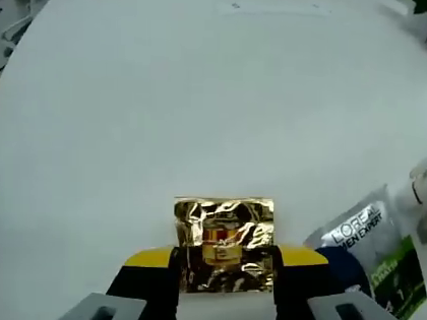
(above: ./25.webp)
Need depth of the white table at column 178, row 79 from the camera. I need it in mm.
218
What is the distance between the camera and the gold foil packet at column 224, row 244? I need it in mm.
119
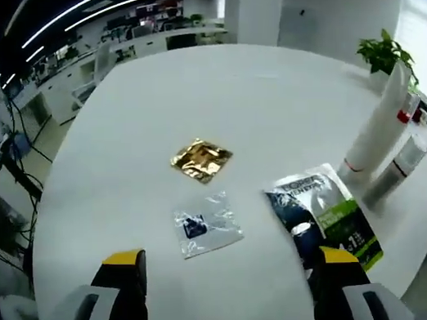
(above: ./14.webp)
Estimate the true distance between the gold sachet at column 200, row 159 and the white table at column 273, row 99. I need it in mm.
231
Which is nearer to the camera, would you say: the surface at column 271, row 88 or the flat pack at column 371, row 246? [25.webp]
flat pack at column 371, row 246
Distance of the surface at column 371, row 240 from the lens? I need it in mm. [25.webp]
143
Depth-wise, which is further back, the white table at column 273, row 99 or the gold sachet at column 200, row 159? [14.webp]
white table
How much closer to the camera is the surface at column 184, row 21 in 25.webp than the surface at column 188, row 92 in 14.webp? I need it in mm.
106
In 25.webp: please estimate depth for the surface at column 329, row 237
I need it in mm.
149
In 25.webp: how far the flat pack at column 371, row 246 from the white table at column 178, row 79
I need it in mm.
254
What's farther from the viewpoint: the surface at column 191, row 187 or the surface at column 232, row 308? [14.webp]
surface at column 191, row 187
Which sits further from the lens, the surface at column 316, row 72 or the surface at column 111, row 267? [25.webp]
surface at column 316, row 72
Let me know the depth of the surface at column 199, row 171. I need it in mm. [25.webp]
173
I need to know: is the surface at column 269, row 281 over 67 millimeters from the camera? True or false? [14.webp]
True.
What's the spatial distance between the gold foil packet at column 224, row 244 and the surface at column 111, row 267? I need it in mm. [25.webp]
92
